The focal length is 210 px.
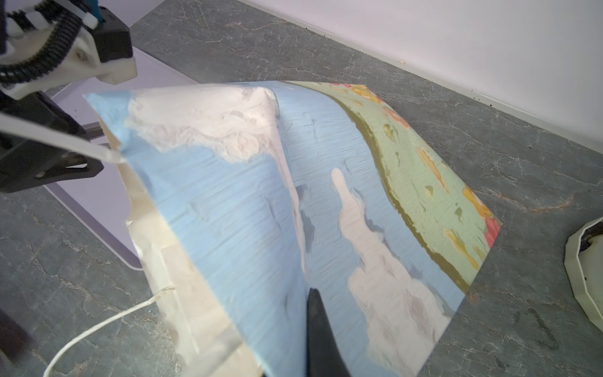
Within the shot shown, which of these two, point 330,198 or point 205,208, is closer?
point 205,208

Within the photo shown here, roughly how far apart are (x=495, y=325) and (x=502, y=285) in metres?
0.047

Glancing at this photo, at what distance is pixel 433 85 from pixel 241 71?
368mm

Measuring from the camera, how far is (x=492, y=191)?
31.7 cm

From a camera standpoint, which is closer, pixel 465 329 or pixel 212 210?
pixel 212 210

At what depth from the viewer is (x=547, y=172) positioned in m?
0.326

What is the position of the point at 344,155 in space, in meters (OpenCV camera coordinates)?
(0.027, -0.016, 0.143)

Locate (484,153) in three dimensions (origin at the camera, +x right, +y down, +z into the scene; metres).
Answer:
(0.289, -0.042, 0.340)

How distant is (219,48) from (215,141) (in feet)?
1.527

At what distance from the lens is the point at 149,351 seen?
0.837ft

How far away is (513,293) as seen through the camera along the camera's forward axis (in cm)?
26.8

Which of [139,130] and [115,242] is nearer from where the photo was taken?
[139,130]

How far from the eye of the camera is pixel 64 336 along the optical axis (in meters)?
0.263

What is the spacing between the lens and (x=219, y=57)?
0.436 metres

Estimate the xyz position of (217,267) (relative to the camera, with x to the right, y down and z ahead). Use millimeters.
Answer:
(-26, 25, 64)

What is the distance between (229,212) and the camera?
70 millimetres

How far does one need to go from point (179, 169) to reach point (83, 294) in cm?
35.5

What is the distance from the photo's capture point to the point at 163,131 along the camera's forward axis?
0.076 meters

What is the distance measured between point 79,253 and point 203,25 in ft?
1.538

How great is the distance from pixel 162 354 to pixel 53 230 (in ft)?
0.789

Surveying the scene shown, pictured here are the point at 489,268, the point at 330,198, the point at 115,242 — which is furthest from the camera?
the point at 115,242

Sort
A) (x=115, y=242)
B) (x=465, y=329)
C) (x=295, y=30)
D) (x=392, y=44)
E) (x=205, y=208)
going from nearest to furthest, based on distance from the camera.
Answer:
(x=205, y=208), (x=465, y=329), (x=115, y=242), (x=392, y=44), (x=295, y=30)

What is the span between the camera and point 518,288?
0.884 ft
